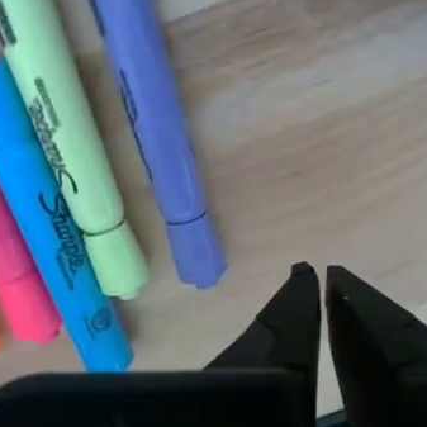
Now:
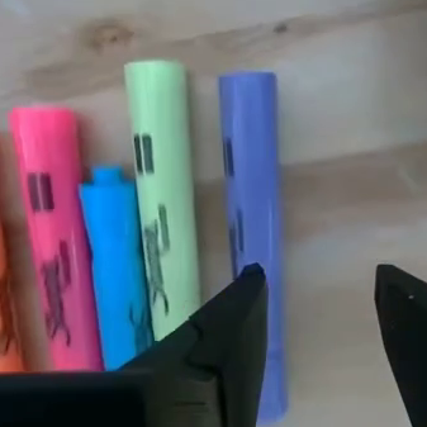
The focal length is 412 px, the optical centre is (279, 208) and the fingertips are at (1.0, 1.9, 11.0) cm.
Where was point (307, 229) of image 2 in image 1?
[205, 88]
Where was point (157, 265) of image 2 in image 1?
[52, 143]
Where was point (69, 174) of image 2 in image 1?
out of view
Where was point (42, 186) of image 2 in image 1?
out of view
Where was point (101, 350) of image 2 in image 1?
[26, 244]
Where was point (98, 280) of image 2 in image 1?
out of view
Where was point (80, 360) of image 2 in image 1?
[7, 256]
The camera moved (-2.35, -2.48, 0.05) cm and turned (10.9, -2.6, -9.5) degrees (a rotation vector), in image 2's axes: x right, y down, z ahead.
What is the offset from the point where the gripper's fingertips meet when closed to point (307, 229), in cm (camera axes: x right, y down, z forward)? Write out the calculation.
Same point in image 1: (205, 88)
Lens distortion: small
Without the rotation = (205, 88) rotated by (-10.9, 2.6, 9.5) degrees = (240, 161)
Disparity in y = 161 - 229 = -68 px
Pixels from centre = 161 - 208 = -47 px
Depth = (focal length * move down - pixels from centre * move ahead) / disparity = (412 * (-2.48) - (-47) * 0.05) / (-68) = (-1021.76 - (-2.35)) / (-68) = -1019.41 / (-68) = 15.0 cm
Right of the camera = (x - centre x) * depth / focal length = (307 - 279) * 15.0 / 412 = 1.0 cm
Down from the camera = (y - centre y) * depth / focal length = (229 - 208) * 15.0 / 412 = 0.8 cm
From the fingertips = (right, down, depth) - fingertips = (1.0, 0.8, 15.0) - (1.0, 1.9, 11.0) = (0.0, -1.1, 4.0) cm
Between the fingers? no
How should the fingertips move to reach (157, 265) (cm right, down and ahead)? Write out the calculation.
Same point in image 1: (52, 143)
Lens distortion: small
Without the rotation = (52, 143) rotated by (-10.9, 2.6, 9.5) degrees = (87, 189)
Disparity in y = 189 - 265 = -76 px
Pixels from centre = 189 - 208 = -19 px
Depth = (focal length * move down - pixels from centre * move ahead) / disparity = (412 * (-2.48) - (-19) * 0.05) / (-76) = (-1021.76 - (-0.95)) / (-76) = -1020.81 / (-76) = 13.4 cm
Right of the camera = (x - centre x) * depth / focal length = (157 - 279) * 13.4 / 412 = -4.0 cm
Down from the camera = (y - centre y) * depth / focal length = (265 - 208) * 13.4 / 412 = 1.9 cm
From the fingertips = (right, down, depth) - fingertips = (-4.0, 1.9, 13.4) - (1.0, 1.9, 11.0) = (-5.0, 0.0, 2.4) cm
Between the fingers? no
